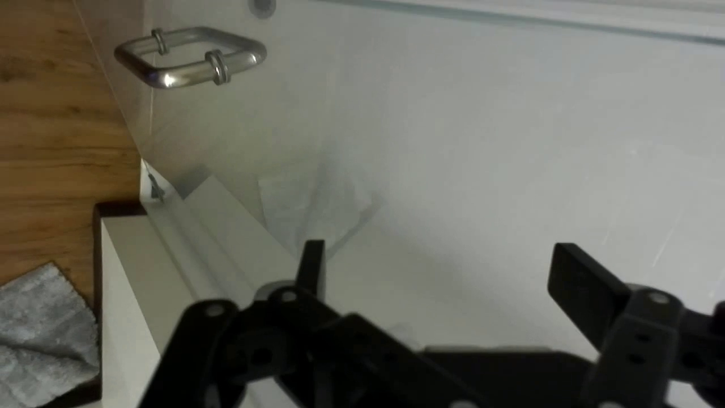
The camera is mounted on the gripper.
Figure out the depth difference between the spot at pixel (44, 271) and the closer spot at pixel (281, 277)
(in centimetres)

about 49 centimetres

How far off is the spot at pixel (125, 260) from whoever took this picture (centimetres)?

about 120 centimetres

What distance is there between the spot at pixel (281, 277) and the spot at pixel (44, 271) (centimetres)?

about 104 centimetres

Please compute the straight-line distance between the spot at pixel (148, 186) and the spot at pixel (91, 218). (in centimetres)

about 21 centimetres

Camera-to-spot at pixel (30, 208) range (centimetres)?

about 135 centimetres

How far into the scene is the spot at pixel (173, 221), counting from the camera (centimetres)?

about 140 centimetres

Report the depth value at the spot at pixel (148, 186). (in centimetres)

about 154 centimetres

